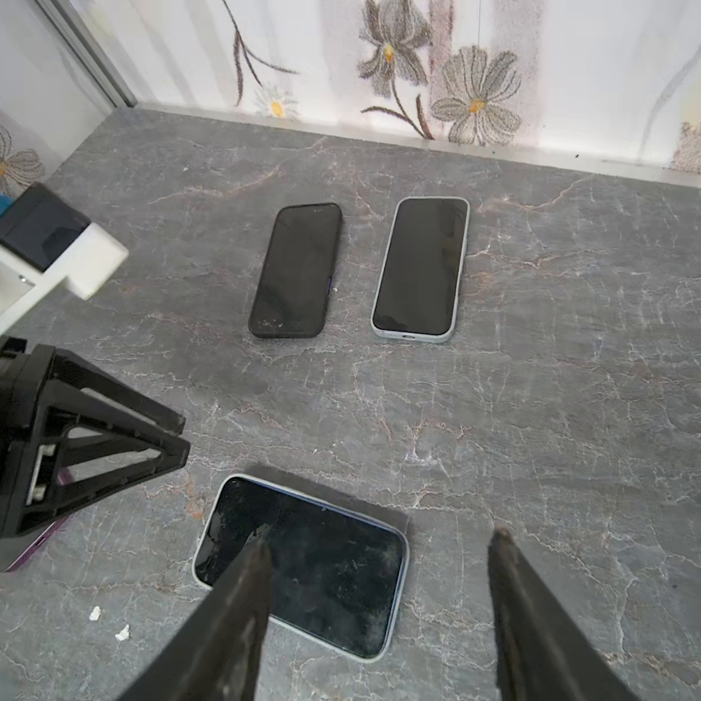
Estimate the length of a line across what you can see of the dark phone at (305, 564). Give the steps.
True span ≈ 15.1 cm
Endpoints: (206, 526), (398, 601)
Span in pixels = √((398 - 206)² + (601 - 526)²) = 206 px
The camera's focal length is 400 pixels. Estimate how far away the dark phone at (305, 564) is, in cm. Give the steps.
Depth = focal length × true span / span in pixels = 400 × 15.1 / 206 = 29.3 cm
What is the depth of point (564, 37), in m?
0.357
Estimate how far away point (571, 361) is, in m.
0.311
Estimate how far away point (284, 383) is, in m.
0.352
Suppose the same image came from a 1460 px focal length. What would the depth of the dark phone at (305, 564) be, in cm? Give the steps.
Depth = focal length × true span / span in pixels = 1460 × 15.1 / 206 = 107.0 cm
